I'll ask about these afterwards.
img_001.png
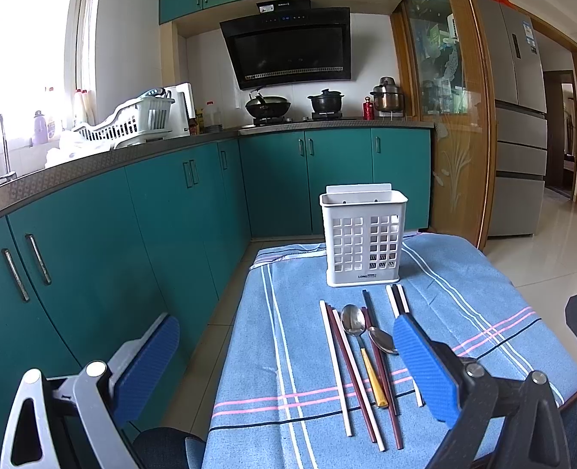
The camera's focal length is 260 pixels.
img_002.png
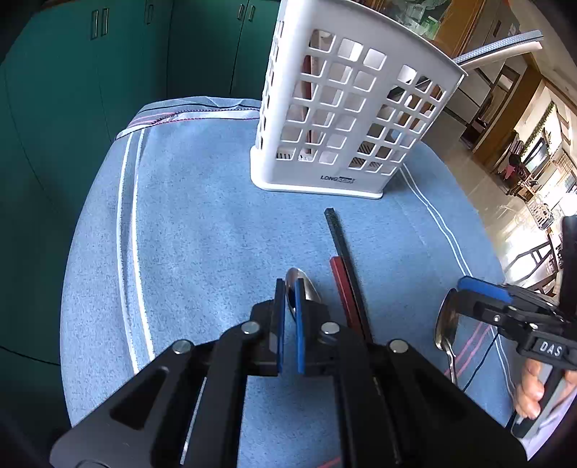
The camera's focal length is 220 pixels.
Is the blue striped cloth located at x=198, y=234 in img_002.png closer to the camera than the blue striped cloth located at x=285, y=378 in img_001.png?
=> yep
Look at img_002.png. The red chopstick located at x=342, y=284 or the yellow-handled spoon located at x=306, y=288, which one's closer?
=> the yellow-handled spoon
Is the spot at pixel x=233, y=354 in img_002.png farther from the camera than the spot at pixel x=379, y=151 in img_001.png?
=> nope
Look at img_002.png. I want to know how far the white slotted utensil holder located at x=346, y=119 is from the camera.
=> 0.139 m
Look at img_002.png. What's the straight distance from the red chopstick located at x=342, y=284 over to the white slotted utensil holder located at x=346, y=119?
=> 0.117 m
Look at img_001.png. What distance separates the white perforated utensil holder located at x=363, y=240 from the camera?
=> 0.436 m
